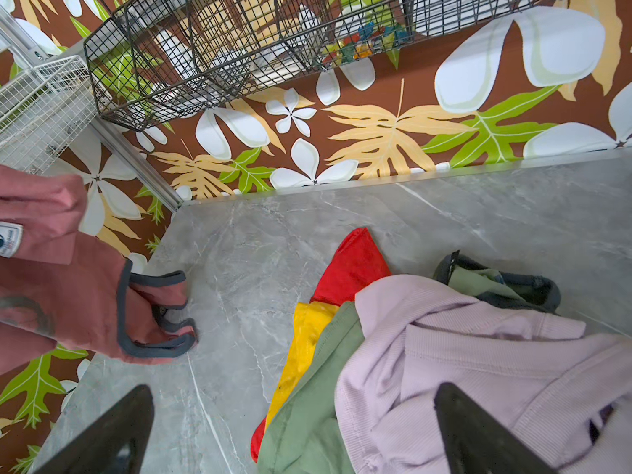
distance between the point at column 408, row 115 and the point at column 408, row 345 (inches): 15.1
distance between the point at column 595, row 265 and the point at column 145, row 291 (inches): 26.5
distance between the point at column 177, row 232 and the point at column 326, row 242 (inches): 17.7
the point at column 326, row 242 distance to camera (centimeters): 54.3
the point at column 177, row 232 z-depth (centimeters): 74.7
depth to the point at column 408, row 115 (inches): 19.7
